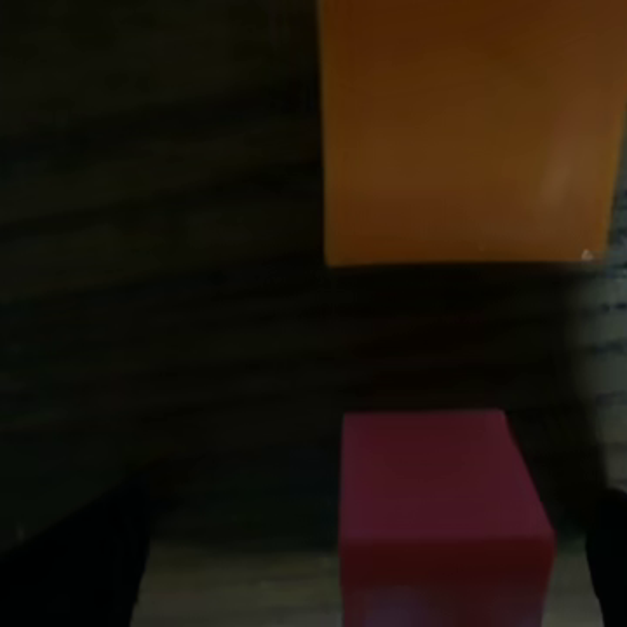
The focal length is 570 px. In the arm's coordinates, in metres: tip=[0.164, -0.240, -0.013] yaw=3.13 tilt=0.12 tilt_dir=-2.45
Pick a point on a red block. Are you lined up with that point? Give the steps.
Red block: at (444, 528)
Spot straight below the gripper: (361, 520)
Offset right in the picture ≈ 0.009 m
Offset up in the picture ≈ 0.022 m
Picture right, in the arm's axes = (cos(yaw), sin(yaw)) = (cos(3.13), sin(3.13)) = (-1.000, 0.012)
Picture up, in the arm's axes = (-sin(yaw), cos(yaw)) = (-0.012, -1.000)
Move = offset right × picture right + offset up × picture up = 0.009 × (-1.000, 0.012) + 0.022 × (-0.012, -1.000) = (-0.009, -0.022) m
Target = tip + move = (0.164, -0.240) + (-0.009, -0.022) = (0.155, -0.262) m
Distance to move = √((-0.009)² + (-0.022)²) = 0.024 m
Lined up (within 0.02 m)? 0.024 ≥ 0.02, so no
